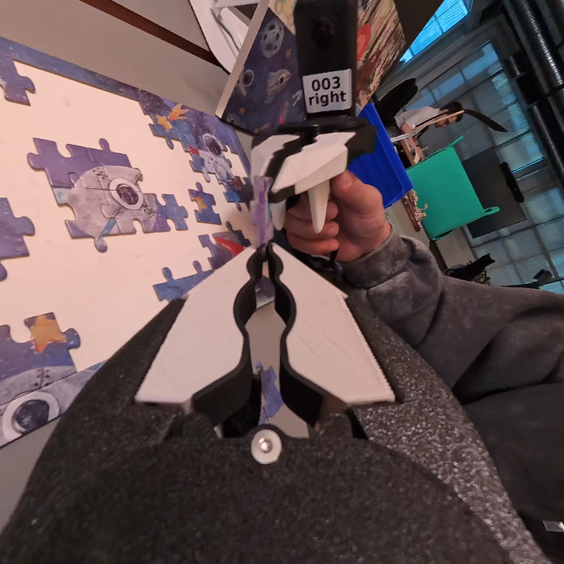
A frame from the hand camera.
1. What distance separates the point at (207, 161) from the camera?
About 259 millimetres.
2. So how far is the point at (207, 161) from the point at (298, 397)?
About 251 millimetres.
3. Give an estimate of the distance between the point at (519, 450) and the point at (58, 124).
About 526 millimetres.
4. For this image, determine the depth of the point at (477, 172).
About 5083 millimetres.
5. Is the point at (519, 450) further back in the scene than the point at (58, 124)?
Yes.
